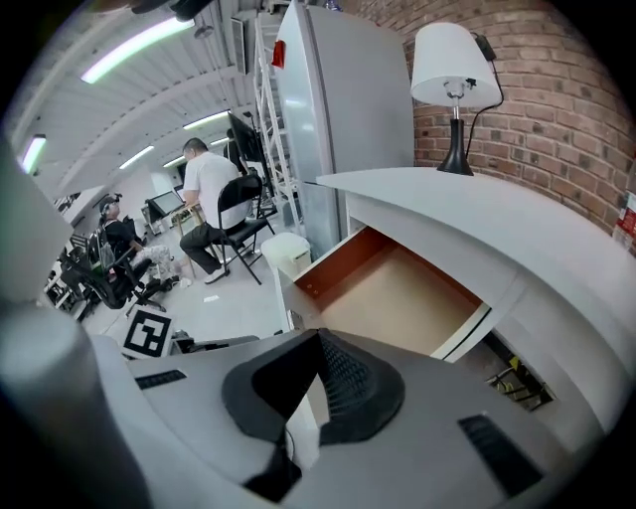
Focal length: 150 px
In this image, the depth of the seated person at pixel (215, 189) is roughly 0.846 m.
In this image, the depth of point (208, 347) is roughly 0.146 m.
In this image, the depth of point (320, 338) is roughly 0.092 m.
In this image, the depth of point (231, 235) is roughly 1.032 m.
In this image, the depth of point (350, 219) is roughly 0.329 m.
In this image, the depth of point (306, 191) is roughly 0.771 m.
